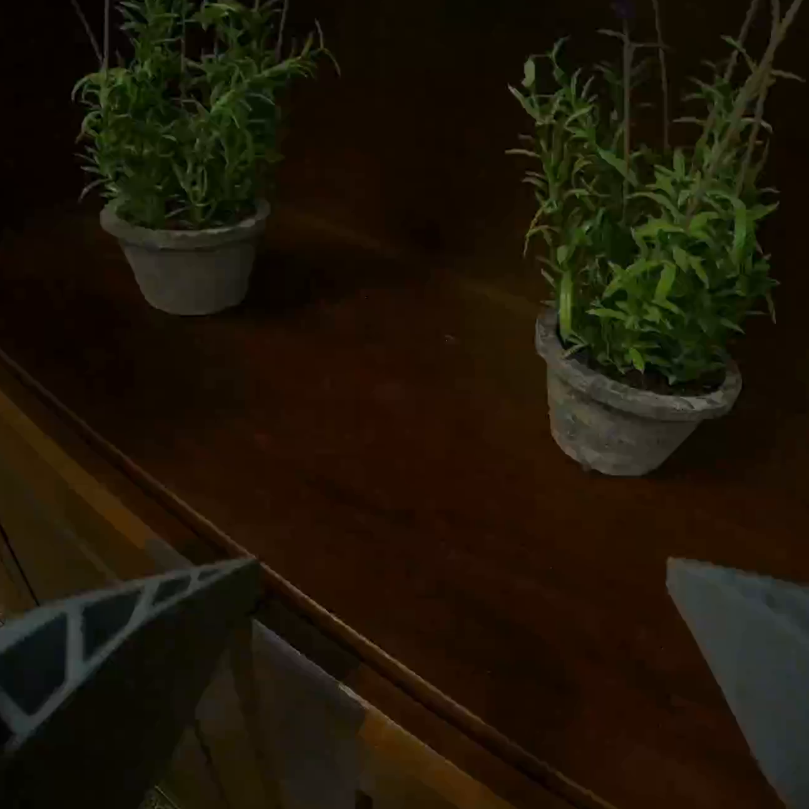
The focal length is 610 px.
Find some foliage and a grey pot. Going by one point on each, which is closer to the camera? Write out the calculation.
Foliage: at (183, 121), depth ~ 32.0 cm
Grey pot: at (617, 428), depth ~ 27.7 cm
Depths: 27.7 < 32.0
Closer to the camera: grey pot
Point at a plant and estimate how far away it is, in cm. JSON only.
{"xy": [655, 268], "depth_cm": 23.6}
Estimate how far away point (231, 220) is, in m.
0.352
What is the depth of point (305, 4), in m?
0.437
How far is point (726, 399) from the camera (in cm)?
26.6
